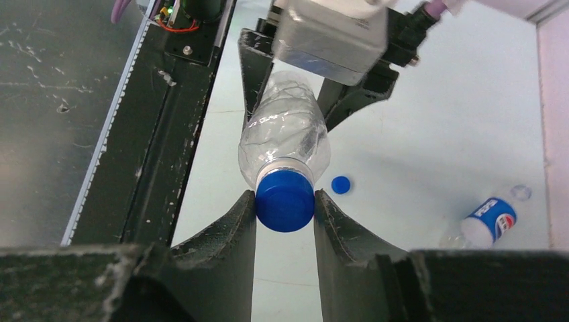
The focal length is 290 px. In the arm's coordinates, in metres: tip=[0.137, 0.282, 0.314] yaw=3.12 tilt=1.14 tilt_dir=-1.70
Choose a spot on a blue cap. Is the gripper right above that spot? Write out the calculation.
Blue cap: at (285, 200)
Where the gripper would land: (285, 195)
Offset right in the image ≈ -0.003 m
Offset up in the image ≈ -0.002 m
Image right, in the arm's axes = (cos(yaw), sin(yaw)) = (cos(3.12), sin(3.12)) = (-1.000, 0.022)
Image up, in the arm's axes = (-sin(yaw), cos(yaw)) = (-0.022, -1.000)
Move = offset right * image right + offset up * image up = -0.003 * (-1.000, 0.022) + (-0.002) * (-0.022, -1.000) = (0.003, 0.002) m
New position = tip + move = (0.137, 0.282) + (0.003, 0.002) = (0.140, 0.284) m
Length of the move = sqrt(0.003^2 + 0.002^2) = 0.004 m
Lined up (within 0.02 m)? 0.004 < 0.02, so yes
